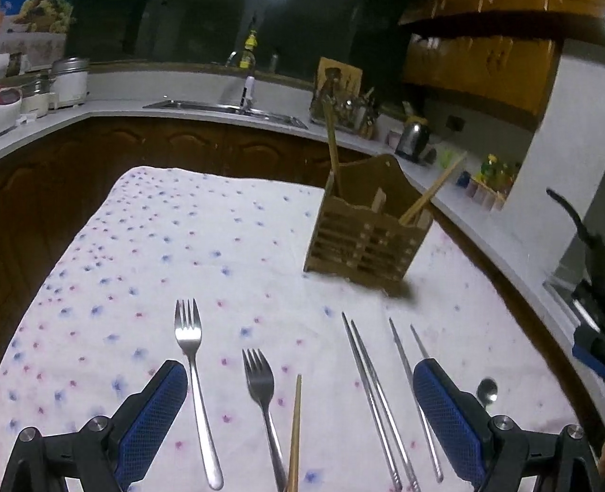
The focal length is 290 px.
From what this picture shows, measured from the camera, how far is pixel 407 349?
332mm

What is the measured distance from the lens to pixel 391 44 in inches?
65.06

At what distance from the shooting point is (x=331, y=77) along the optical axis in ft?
4.868

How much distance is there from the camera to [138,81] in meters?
1.422

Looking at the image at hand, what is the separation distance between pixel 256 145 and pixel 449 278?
1059 millimetres

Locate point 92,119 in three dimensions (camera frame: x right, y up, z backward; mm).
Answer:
(-996, 648, -1030)

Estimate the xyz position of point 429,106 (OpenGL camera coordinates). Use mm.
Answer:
(923, 1055, -1831)

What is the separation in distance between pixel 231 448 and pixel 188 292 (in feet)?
0.612

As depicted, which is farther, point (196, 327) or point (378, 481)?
point (196, 327)

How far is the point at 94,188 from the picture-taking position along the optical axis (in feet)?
3.955

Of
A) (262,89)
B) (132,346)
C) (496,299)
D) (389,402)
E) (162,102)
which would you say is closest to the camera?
(132,346)

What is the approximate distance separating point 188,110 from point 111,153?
43.1 cm

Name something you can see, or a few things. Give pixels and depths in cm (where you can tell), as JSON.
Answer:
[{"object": "wooden utensil holder", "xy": [367, 236], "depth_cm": 38.4}, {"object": "spoon", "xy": [486, 391], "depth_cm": 28.0}, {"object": "wooden chopstick", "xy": [293, 473], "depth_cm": 17.6}, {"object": "sink", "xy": [225, 111]}]

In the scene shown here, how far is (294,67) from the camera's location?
1670 mm

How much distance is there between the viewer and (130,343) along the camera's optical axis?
0.772 feet

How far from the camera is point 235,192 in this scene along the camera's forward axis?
57.6 centimetres

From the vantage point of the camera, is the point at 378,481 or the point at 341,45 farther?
the point at 341,45

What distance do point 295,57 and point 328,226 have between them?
5.770ft
